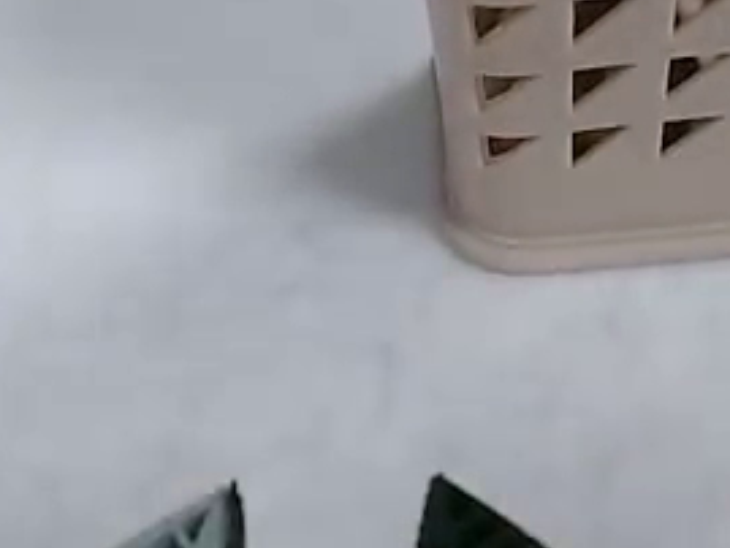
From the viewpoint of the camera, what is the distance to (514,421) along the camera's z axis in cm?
22.2

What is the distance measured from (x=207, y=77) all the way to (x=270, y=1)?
1.04 inches

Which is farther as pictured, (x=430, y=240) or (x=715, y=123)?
(x=430, y=240)

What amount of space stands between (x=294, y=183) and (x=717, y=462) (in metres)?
0.104

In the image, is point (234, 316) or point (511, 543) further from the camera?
point (234, 316)

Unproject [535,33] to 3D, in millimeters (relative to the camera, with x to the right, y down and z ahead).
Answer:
(27, -37, 193)

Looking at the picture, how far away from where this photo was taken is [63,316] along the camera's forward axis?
9.88 inches

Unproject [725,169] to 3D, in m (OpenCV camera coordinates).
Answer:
(0.063, -0.018, 0.218)

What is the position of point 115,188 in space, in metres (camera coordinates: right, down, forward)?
(-0.055, -0.019, 0.269)

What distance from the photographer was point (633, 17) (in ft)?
0.626

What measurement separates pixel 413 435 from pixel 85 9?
5.81 inches

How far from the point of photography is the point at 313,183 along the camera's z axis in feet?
0.857

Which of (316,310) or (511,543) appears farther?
(316,310)

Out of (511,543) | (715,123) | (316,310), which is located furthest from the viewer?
(316,310)

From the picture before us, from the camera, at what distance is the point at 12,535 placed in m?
0.224

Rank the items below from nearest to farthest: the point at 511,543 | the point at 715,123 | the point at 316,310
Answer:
the point at 511,543 → the point at 715,123 → the point at 316,310

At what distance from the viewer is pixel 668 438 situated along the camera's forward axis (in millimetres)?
216

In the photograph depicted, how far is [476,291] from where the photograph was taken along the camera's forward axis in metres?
0.239

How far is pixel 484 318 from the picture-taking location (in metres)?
0.235

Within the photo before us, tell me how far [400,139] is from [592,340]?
0.211 feet

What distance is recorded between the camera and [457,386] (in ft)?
0.748

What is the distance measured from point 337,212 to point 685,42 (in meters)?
0.086
